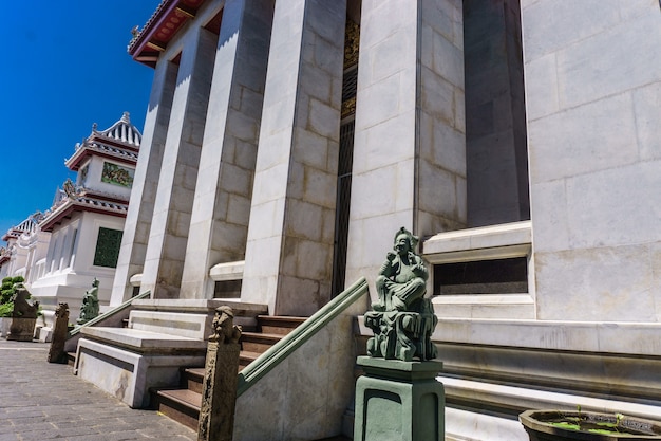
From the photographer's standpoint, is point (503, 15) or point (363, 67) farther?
point (503, 15)

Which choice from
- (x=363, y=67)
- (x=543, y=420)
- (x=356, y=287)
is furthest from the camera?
(x=363, y=67)

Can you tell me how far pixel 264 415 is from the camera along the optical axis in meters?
5.27

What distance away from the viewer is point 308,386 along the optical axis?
5738mm

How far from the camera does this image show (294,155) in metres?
9.21

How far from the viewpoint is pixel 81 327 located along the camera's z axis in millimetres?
12336

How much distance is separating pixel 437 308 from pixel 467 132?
20.0 ft

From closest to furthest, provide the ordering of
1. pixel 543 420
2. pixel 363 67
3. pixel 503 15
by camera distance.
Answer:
pixel 543 420 → pixel 363 67 → pixel 503 15

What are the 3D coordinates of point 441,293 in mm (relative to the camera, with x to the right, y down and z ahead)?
(1661, 1086, 6250)

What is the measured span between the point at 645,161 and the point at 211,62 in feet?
48.7

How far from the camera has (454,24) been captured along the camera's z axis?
854 centimetres

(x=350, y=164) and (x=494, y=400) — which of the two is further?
(x=350, y=164)

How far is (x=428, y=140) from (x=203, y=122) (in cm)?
1034

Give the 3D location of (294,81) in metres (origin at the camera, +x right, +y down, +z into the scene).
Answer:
(-0.85, -3.23, 9.78)

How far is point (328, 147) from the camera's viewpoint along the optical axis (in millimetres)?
9945

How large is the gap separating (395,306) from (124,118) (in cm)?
2955

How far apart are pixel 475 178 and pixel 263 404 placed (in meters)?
7.32

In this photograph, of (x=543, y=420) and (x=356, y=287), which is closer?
(x=543, y=420)

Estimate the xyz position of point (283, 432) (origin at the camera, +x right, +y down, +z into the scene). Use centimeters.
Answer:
(-60, 271, 539)

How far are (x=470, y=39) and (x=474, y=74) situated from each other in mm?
1030

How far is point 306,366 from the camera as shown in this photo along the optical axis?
5.75 m

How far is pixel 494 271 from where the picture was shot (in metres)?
5.72

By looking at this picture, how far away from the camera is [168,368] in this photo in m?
7.21
